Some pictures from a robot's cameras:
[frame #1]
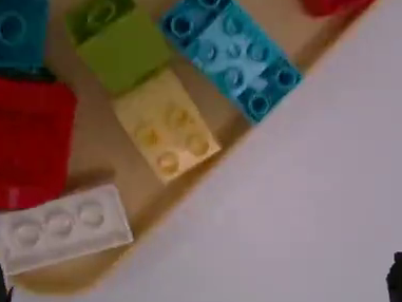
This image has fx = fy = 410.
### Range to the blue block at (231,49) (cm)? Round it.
18 cm

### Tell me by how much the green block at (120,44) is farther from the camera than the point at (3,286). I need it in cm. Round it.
7 cm

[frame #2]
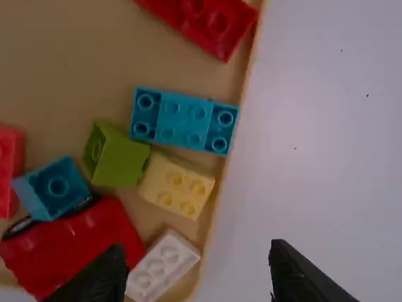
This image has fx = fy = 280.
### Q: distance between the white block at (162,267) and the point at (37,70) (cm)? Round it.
16 cm

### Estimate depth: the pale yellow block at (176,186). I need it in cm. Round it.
18 cm

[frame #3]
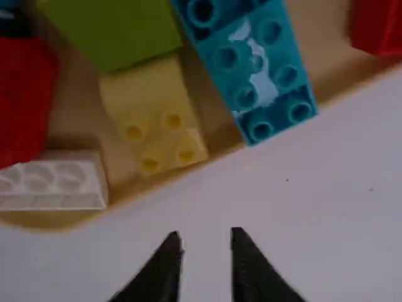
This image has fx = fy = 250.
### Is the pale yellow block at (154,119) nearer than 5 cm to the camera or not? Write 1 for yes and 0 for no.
0

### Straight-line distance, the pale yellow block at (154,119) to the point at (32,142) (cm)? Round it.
5 cm

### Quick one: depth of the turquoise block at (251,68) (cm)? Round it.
9 cm

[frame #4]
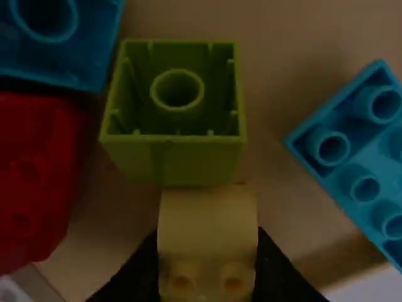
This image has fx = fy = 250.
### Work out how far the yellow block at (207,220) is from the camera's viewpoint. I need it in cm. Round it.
7 cm

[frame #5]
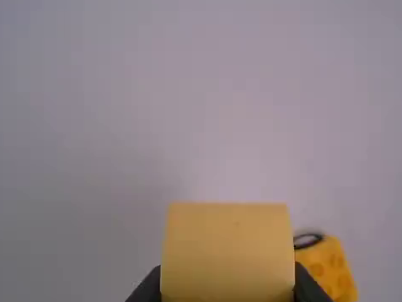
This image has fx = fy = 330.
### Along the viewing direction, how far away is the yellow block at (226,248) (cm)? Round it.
8 cm

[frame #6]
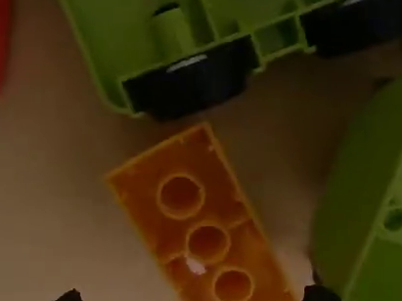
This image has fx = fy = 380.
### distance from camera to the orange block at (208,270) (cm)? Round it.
11 cm

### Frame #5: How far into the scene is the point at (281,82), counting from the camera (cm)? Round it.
26 cm

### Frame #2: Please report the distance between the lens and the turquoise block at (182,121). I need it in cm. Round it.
17 cm

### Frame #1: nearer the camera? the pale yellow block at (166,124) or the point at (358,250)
The pale yellow block at (166,124)

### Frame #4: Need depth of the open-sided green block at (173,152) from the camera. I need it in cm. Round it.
5 cm

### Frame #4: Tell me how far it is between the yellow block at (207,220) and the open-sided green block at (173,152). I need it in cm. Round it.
3 cm

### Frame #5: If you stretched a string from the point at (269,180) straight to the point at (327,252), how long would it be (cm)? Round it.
7 cm

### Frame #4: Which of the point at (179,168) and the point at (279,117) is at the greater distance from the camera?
The point at (279,117)

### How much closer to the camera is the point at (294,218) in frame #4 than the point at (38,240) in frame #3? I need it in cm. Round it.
7 cm

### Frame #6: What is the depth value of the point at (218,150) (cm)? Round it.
10 cm

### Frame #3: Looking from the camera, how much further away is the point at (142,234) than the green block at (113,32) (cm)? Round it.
9 cm

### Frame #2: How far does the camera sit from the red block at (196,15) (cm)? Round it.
15 cm

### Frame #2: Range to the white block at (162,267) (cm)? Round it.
20 cm

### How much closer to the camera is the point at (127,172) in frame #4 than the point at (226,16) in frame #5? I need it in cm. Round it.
20 cm

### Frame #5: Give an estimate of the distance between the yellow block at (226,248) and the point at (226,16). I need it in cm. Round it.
22 cm

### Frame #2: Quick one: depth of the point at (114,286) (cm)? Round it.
8 cm

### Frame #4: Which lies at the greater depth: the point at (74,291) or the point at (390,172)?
The point at (74,291)

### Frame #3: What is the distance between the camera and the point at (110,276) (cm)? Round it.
19 cm

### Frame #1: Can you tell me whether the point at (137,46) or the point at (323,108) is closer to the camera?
The point at (137,46)

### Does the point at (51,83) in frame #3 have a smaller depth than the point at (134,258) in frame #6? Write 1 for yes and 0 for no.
1

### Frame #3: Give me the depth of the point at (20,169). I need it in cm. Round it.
11 cm

